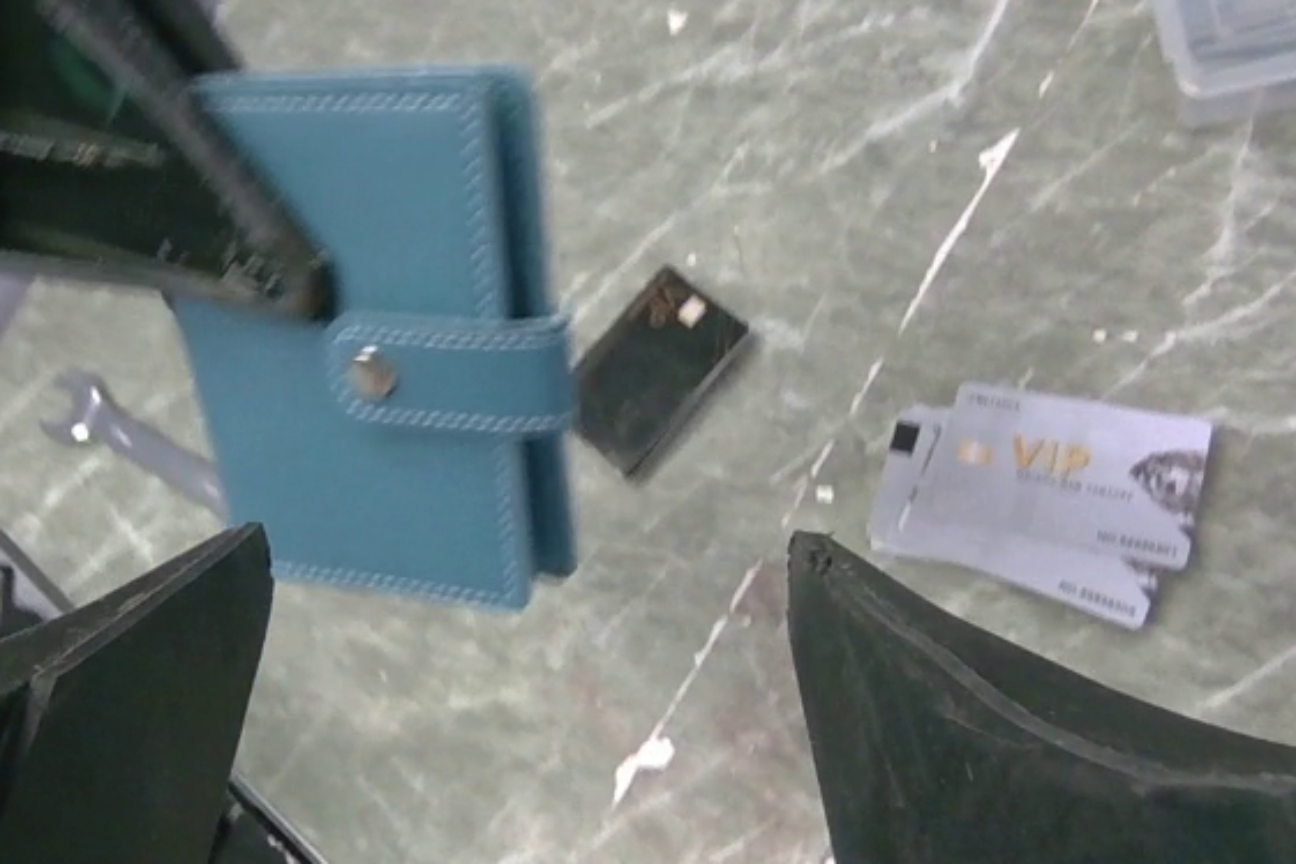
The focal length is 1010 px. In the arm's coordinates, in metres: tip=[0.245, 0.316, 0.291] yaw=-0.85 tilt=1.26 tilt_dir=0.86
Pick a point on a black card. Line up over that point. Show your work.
Black card: at (666, 349)
Going straight down, the gripper lands at: (846, 703)
Offset right in the image ≈ -0.060 m
Offset up in the image ≈ 0.154 m
Image right, in the arm's axes = (cos(yaw), sin(yaw)) = (cos(-0.85), sin(-0.85)) = (0.660, -0.751)
Image up, in the arm's axes = (-sin(yaw), cos(yaw)) = (0.751, 0.660)
Move = offset right × image right + offset up × image up = -0.060 × (0.660, -0.751) + 0.154 × (0.751, 0.660) = (0.076, 0.147) m
Target = tip + move = (0.245, 0.316) + (0.076, 0.147) = (0.321, 0.463) m
Distance to move = √(0.076² + 0.147²) = 0.165 m
Lined up to begin with (within 0.02 m)? 0.165 ≥ 0.02, so no
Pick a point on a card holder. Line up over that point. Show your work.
Card holder: at (386, 412)
Going straight down, the gripper lands at: (846, 703)
Offset right in the image ≈ -0.037 m
Offset up in the image ≈ 0.034 m
Image right, in the arm's axes = (cos(yaw), sin(yaw)) = (cos(-0.85), sin(-0.85)) = (0.660, -0.751)
Image up, in the arm's axes = (-sin(yaw), cos(yaw)) = (0.751, 0.660)
Move = offset right × image right + offset up × image up = -0.037 × (0.660, -0.751) + 0.034 × (0.751, 0.660) = (0.001, 0.050) m
Target = tip + move = (0.245, 0.316) + (0.001, 0.050) = (0.246, 0.366) m
Distance to move = √(0.001² + 0.050²) = 0.050 m
Lined up to begin with (within 0.02 m)? 0.050 ≥ 0.02, so no
